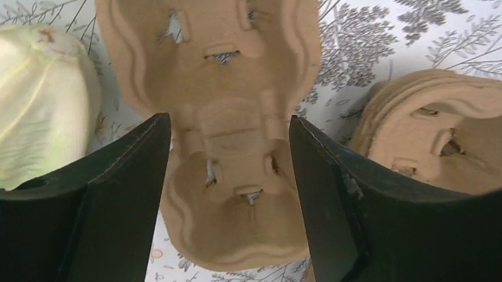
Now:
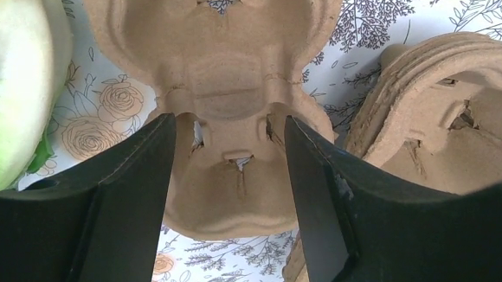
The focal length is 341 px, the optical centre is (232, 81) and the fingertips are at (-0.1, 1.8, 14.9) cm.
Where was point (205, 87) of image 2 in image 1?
[213, 129]
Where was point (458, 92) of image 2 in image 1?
[442, 121]
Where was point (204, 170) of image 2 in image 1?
[218, 205]
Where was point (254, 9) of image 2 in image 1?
[251, 59]
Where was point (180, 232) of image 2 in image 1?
[198, 264]
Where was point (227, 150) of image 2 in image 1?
[238, 185]
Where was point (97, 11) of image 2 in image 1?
[122, 71]
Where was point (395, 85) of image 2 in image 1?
[375, 118]
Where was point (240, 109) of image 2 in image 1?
[245, 146]
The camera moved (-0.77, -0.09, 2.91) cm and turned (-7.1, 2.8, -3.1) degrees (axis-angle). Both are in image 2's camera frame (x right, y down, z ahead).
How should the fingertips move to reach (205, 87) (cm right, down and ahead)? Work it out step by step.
In image 1: (213, 129)
Lens distortion: small, but the parallax is too slight for a reliable depth
Depth ≈ 15.0 cm
Right of the camera = (x − centre x) × depth ÷ focal length = (205 − 232) × 15.0 ÷ 341 = -1.2 cm
Down from the camera = (y − centre y) × depth ÷ focal length = (87 − 81) × 15.0 ÷ 341 = 0.3 cm
From the fingertips = (right, down, depth) − fingertips = (-1.2, 0.3, 15.0) − (-0.1, 1.8, 14.9) = (-1.1, -1.5, 0.1) cm
Would closing now pinch that exact spot? maybe
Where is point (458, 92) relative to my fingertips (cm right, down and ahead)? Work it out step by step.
In image 1: (442, 121)
Lens distortion: small
Corrected for the turn = (442, 121) rotated by (7.1, -2.8, 3.1) degrees = (417, 88)
Shift in x = 417 − 458 = -41 px
Pixels from centre = 417 − 232 = 185 px
Depth = (focal length × move right − pixels from centre × move ahead) ÷ shift = (341 × (-0.77) − 185 × 2.91) ÷ (-41) = (-262.57 − 538.35) ÷ (-41) = -800.92 ÷ (-41) = 19.5 cm
Right of the camera ≈ 13.1 cm
Down from the camera ≈ 0.6 cm
From the fingertips = (right, down, depth) − fingertips = (13.1, 0.6, 19.5) − (-0.1, 1.8, 14.9) = (13.2, -1.2, 4.6) cm
Would closing now pinch that exact spot? no
